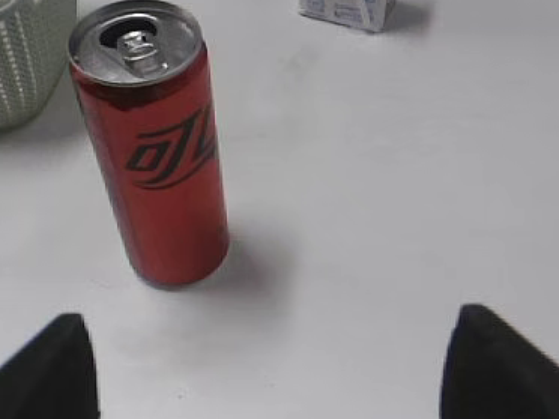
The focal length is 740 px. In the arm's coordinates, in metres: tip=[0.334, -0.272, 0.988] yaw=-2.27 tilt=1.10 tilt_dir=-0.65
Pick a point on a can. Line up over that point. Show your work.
Can: pixel (137, 51)
Spot straight below the gripper: below the image
Error right in the image ≈ -0.056 m
Error up in the image ≈ 0.174 m
Image right, in the arm's axes = (cos(yaw), sin(yaw)) = (cos(-2.27), sin(-2.27)) = (-0.644, -0.765)
Image up, in the arm's axes = (-sin(yaw), cos(yaw)) = (0.765, -0.644)
Move = error right × image right + error up × image up = -0.056 × (-0.644, -0.765) + 0.174 × (0.765, -0.644) = (0.169, -0.069) m
Goal = tip + move = (0.334, -0.272) + (0.169, -0.069) = (0.503, -0.341) m
Distance to move = √(0.169² + (-0.069)²) = 0.183 m
Lined up to begin with (within 0.02 m)? 0.183 ≥ 0.02, so no
